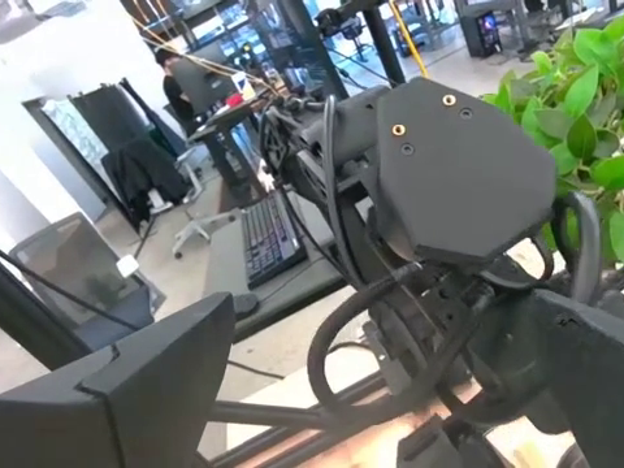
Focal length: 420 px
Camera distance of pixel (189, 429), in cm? ~8.4 cm
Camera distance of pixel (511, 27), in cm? ~468.6 cm
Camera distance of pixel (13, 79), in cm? ~419.0 cm
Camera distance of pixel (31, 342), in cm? ~47.2 cm
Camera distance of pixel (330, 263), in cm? ~88.8 cm
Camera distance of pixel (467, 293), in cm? ~18.3 cm
